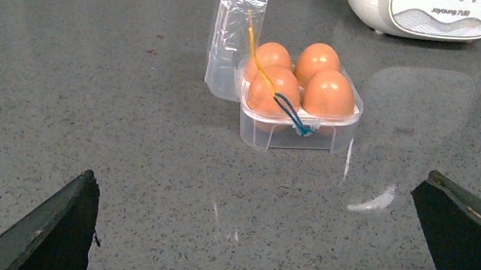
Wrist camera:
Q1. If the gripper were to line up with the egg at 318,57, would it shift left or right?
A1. right

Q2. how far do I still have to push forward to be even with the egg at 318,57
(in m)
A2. approx. 0.240 meters

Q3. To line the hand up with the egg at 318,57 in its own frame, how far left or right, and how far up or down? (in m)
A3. right by 0.077 meters, then down by 0.068 meters

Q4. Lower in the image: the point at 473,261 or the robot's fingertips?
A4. the point at 473,261

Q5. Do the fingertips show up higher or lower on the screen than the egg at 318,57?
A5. lower

